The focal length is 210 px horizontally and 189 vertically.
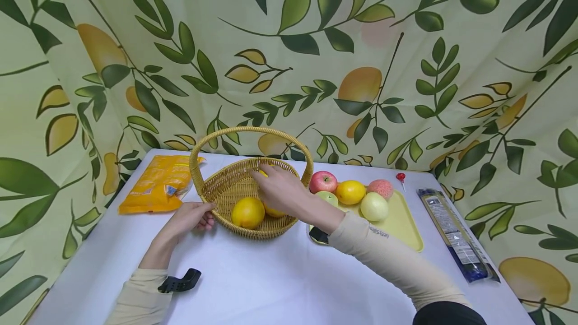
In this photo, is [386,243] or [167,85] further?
[167,85]

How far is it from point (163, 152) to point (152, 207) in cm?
23.0

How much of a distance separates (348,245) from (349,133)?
0.400 m

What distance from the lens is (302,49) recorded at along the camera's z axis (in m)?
0.447

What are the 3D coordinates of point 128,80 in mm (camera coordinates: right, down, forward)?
(-398, -229, 523)

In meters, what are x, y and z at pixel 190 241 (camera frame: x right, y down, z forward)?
(-0.229, 0.206, 0.492)

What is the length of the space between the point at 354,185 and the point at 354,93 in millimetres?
276

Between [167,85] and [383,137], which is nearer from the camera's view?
[167,85]

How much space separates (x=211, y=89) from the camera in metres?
0.525

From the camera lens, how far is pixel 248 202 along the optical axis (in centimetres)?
50.4

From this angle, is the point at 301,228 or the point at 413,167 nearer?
the point at 301,228

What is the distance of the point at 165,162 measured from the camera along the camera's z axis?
1.969 ft

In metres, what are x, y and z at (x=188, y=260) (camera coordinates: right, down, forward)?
(-0.220, 0.240, 0.461)

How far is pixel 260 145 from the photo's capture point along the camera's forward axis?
68.4 cm

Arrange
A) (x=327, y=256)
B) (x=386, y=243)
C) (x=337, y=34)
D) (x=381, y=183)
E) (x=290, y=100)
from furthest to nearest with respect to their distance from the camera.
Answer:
1. (x=381, y=183)
2. (x=290, y=100)
3. (x=327, y=256)
4. (x=337, y=34)
5. (x=386, y=243)

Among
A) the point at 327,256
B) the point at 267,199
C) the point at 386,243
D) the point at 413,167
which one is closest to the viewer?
the point at 386,243

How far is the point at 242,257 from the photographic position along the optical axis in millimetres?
482

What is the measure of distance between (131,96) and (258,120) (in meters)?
0.343

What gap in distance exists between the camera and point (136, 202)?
1.674ft

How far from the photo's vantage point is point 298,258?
0.496 m

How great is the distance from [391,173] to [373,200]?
23.8cm

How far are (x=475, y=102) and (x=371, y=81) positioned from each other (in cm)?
30.3

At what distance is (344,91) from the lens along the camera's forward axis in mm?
532
